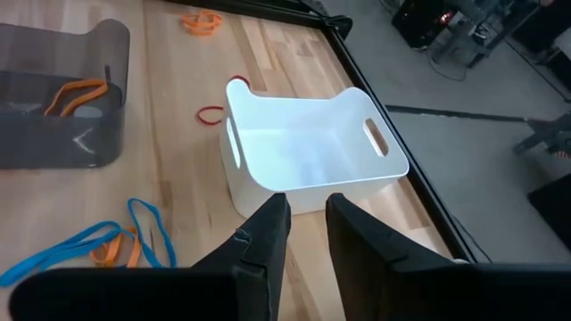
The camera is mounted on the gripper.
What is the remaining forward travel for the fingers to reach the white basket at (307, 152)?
approx. 27.6 cm
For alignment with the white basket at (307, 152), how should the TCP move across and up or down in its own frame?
right: 1.8 cm; down: 7.5 cm
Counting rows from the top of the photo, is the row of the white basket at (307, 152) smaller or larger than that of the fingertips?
smaller
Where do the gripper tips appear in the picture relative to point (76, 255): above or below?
above
